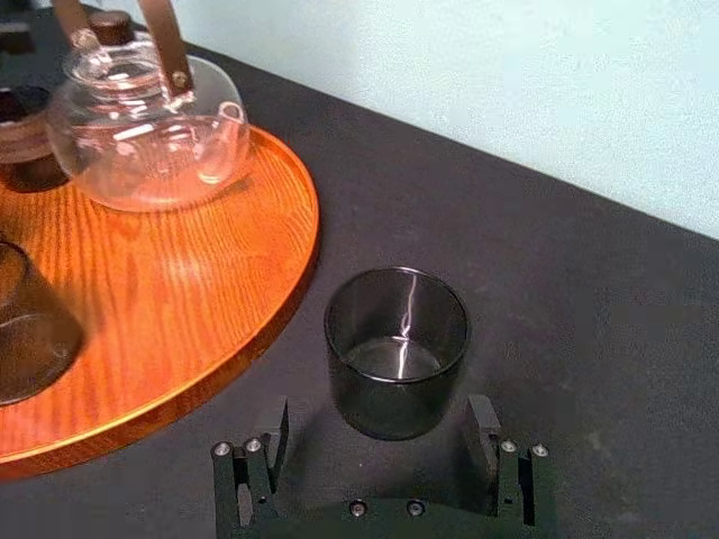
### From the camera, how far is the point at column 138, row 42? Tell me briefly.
Somewhere near 29.9 cm.

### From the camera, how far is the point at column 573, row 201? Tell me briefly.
Somewhere near 34.7 cm.

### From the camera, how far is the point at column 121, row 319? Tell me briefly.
Somewhere near 26.7 cm.

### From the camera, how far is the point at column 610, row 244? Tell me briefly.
Somewhere near 31.3 cm.

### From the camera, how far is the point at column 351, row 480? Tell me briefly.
Somewhere near 20.5 cm.

